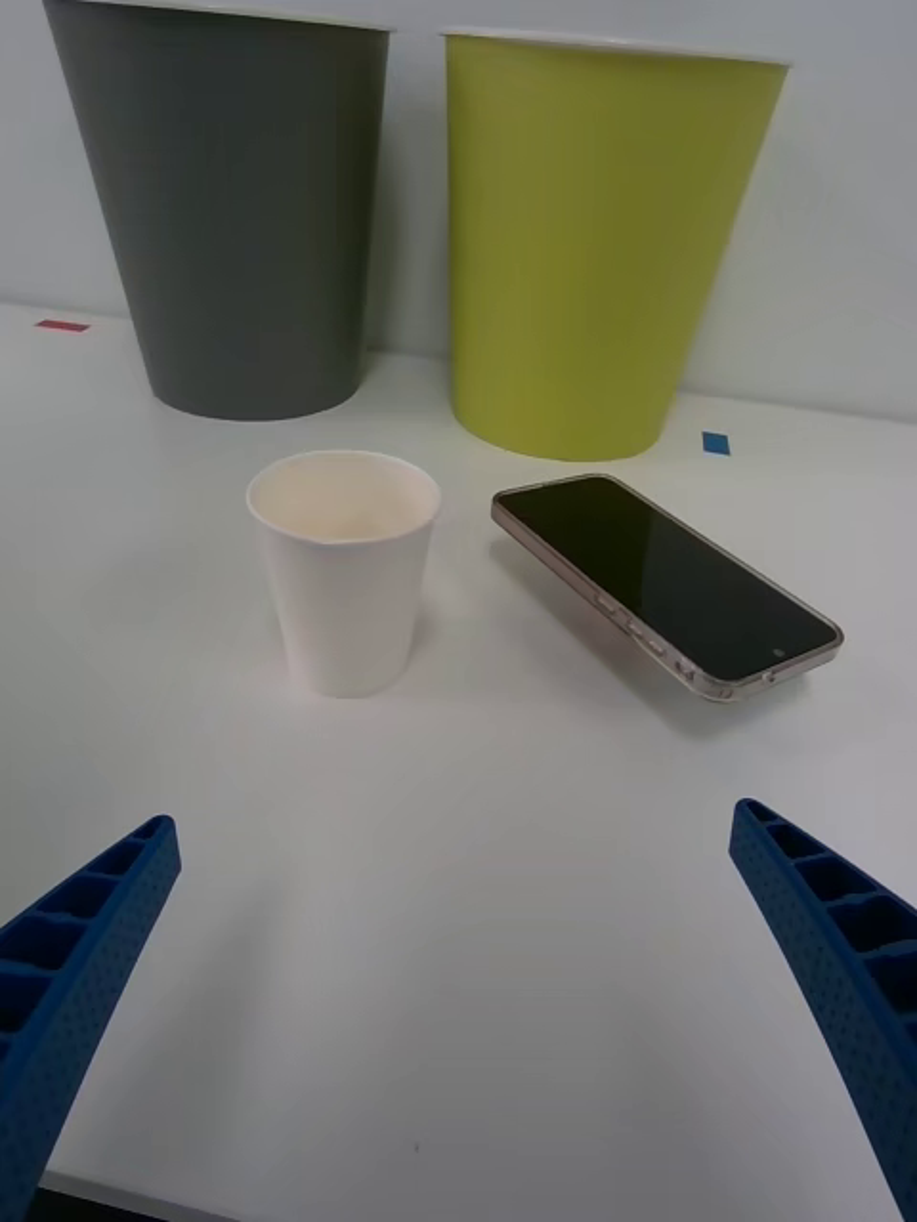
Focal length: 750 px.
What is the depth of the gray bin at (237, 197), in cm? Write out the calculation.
Physical size ≈ 23.1 cm
Endpoints: (185, 409), (217, 11)
Size in the image = √((217 − 185)² + (409 − 11)²) = 399 px
Depth = focal length × physical size / size in the image = 750 × 23.1 / 399 = 43.4 cm
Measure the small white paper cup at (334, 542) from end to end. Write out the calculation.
Physical size ≈ 9.7 cm
Endpoints: (305, 683), (353, 452)
Size in the image = √((353 − 305)² + (683 − 452)²) = 236 px
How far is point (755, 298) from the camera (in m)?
0.591
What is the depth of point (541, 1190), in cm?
17.9
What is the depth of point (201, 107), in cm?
40.0
